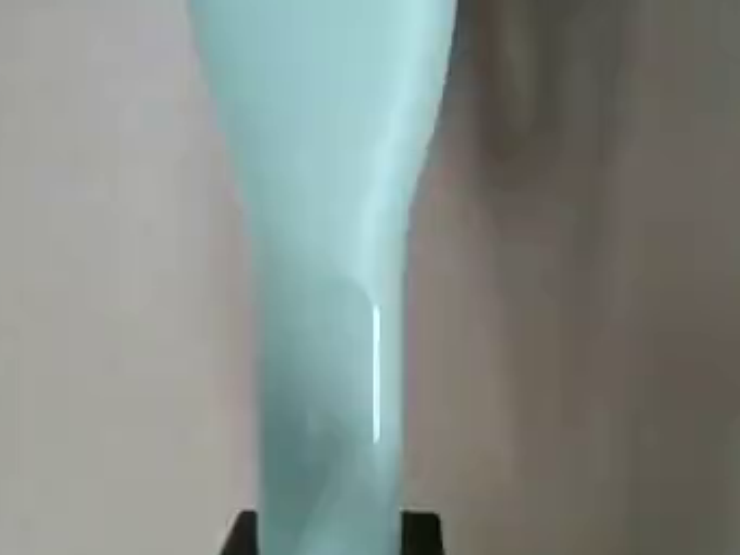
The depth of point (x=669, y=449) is 32.2 centimetres.
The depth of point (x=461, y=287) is 28.7 centimetres.
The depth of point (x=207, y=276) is 28.7 centimetres.
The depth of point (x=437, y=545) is 13.4 centimetres.
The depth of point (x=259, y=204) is 12.2 centimetres.
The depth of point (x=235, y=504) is 34.6 centimetres.
